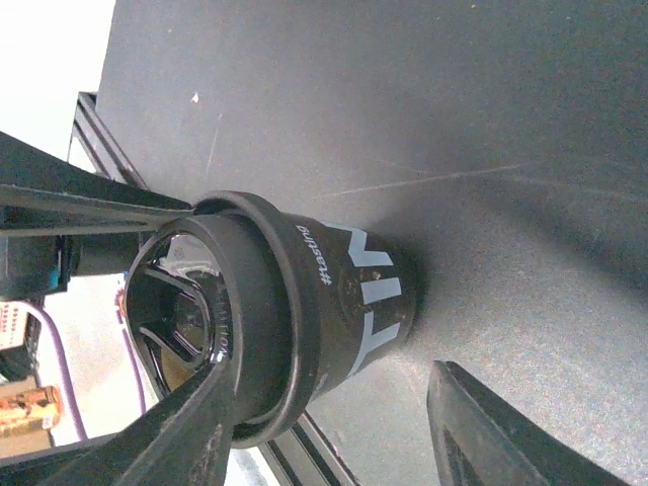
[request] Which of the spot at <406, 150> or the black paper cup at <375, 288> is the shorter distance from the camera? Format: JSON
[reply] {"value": "black paper cup at <375, 288>"}
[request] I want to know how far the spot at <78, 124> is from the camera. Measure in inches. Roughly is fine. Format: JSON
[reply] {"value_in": 22}
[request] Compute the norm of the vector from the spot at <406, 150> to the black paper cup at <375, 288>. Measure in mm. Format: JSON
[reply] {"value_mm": 80}
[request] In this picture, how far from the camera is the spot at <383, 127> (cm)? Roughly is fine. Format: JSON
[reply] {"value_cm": 20}
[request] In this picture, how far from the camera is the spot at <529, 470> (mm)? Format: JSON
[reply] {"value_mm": 56}
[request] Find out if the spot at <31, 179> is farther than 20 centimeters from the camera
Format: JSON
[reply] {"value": false}
